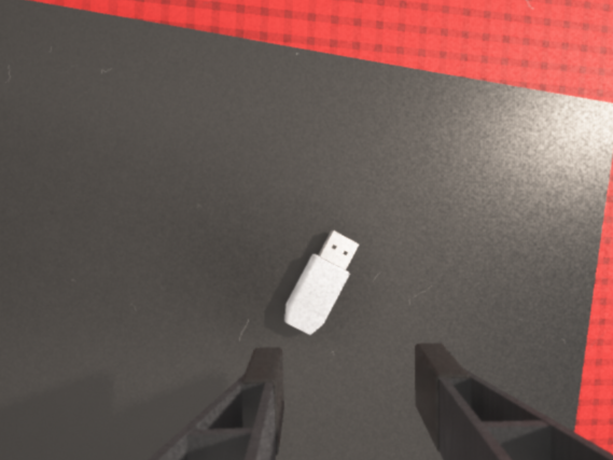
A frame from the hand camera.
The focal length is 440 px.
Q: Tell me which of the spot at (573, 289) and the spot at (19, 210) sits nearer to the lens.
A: The spot at (19, 210), I think.
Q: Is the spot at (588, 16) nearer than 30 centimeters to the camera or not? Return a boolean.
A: True
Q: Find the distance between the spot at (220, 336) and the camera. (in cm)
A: Maybe 17.9 centimeters.
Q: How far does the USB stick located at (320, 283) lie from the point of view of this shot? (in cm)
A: It's about 17.5 centimeters away.
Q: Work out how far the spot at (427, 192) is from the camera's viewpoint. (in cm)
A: Somewhere near 18.8 centimeters.
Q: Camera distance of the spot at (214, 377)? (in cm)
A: Around 18.0 centimeters.
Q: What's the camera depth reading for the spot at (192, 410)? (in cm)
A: Approximately 17.9 centimeters.
